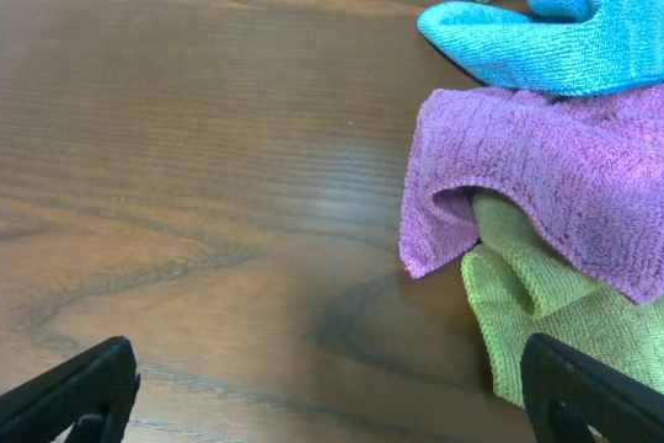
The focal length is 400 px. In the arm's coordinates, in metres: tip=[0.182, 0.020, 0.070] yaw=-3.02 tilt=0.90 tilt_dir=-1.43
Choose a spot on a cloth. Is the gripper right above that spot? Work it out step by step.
Cloth: at (633, 43)
Spot straight below the gripper: (326, 392)
Gap right in the image ≈ 0.136 m
Gap up in the image ≈ 0.138 m
Image right, in the arm's axes = (cos(yaw), sin(yaw)) = (cos(-3.02), sin(-3.02)) = (-0.993, -0.121)
Image up, in the arm's axes = (-sin(yaw), cos(yaw)) = (0.121, -0.993)
Move = gap right × image right + gap up × image up = 0.136 × (-0.993, -0.121) + 0.138 × (0.121, -0.993) = (-0.118, -0.153) m
New position = tip + move = (0.182, 0.020) + (-0.118, -0.153) = (0.064, -0.133) m
Distance to move = √((-0.118)² + (-0.153)²) = 0.193 m
Lined up (within 0.02 m)? 0.193 ≥ 0.02, so no
